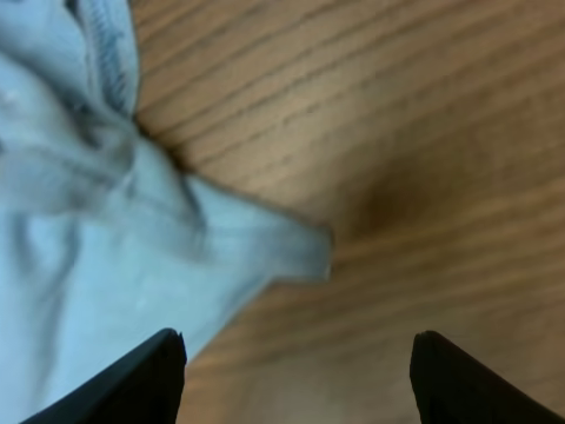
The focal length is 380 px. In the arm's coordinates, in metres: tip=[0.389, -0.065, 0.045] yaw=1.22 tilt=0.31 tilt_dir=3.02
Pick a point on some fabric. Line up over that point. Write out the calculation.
Fabric: pixel (92, 249)
Going straight down, the gripper lands at: (307, 282)
Error right in the image ~ -0.089 m
Error up in the image ~ 0.010 m
Image right, in the arm's axes = (cos(yaw), sin(yaw)) = (cos(1.22), sin(1.22)) = (0.344, 0.939)
Image up, in the arm's axes = (-sin(yaw), cos(yaw)) = (-0.939, 0.344)
Move = error right * image right + error up * image up = -0.089 * (0.344, 0.939) + 0.010 * (-0.939, 0.344) = (-0.040, -0.080) m
Target = tip + move = (0.389, -0.065) + (-0.040, -0.080) = (0.349, -0.145) m
Distance to move = sqrt((-0.040)**2 + (-0.080)**2) = 0.089 m
Lined up already (within 0.02 m)? 0.089 >= 0.02, so no
